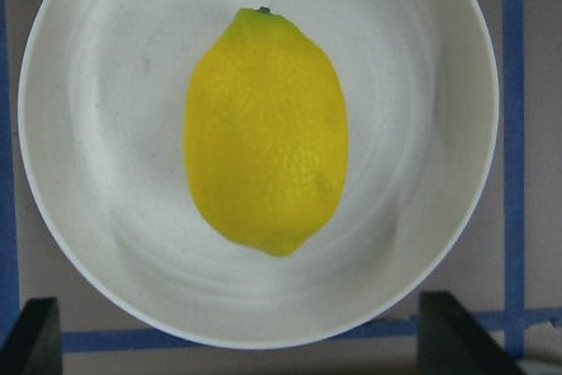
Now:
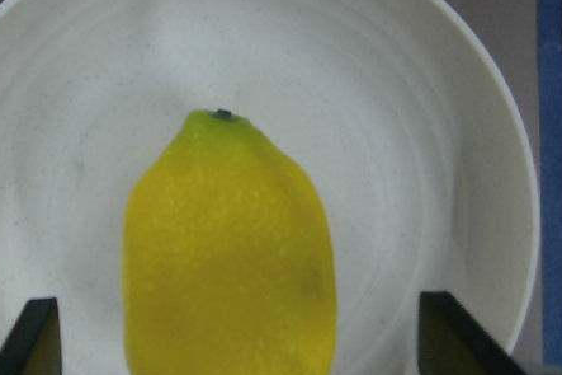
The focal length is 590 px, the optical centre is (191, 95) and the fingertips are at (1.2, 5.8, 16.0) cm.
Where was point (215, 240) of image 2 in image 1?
[263, 87]
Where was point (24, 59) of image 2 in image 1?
out of view
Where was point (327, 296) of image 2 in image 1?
[342, 132]
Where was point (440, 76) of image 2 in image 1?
out of view
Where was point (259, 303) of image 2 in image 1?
[294, 129]
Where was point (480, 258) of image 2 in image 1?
[454, 138]
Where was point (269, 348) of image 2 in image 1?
[301, 162]
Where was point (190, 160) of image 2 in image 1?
[243, 36]
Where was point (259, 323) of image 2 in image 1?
[294, 142]
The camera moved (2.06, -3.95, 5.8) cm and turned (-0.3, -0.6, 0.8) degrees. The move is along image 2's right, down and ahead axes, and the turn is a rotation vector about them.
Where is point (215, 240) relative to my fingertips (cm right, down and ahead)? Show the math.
Same point in image 1: (263, 87)
Lens distortion: small
Corrected for the turn = (263, 87) rotated by (0.3, 0.6, -0.8) degrees = (269, 83)
Parallax in y = 83 - 240 = -157 px
Pixels from centre = 83 - 95 = -12 px
Depth = (focal length × move down - pixels from centre × move ahead) / parallax = (590 × (-3.95) - (-12) × 5.8) / (-157) = (-2330.5 - (-69.6)) / (-157) = -2260.9 / (-157) = 14.4 cm
Right of the camera = (x - centre x) × depth / focal length = (215 - 191) × 14.4 / 590 = 0.6 cm
Down from the camera = (y - centre y) × depth / focal length = (240 - 95) × 14.4 / 590 = 3.5 cm
Offset = (right, down, depth) - fingertips = (0.6, 3.5, 14.4) - (1.2, 5.8, 16.0) = (-0.6, -2.3, -1.6) cm
Between the fingers? no
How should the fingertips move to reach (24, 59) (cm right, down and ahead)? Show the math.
Same point in image 1: out of view, so can't triangulate
Depth ≈ 18.8 cm
Right of the camera = (x - centre x) × depth / focal length = (24 - 191) × 18.8 / 590 = -5.3 cm
Down from the camera = (y - centre y) × depth / focal length = (59 - 95) × 18.8 / 590 = -1.1 cm
Offset = (right, down, depth) - fingertips = (-5.3, -1.1, 18.8) - (1.2, 5.8, 16.0) = (-6.5, -6.9, 2.8) cm
Between the fingers? no
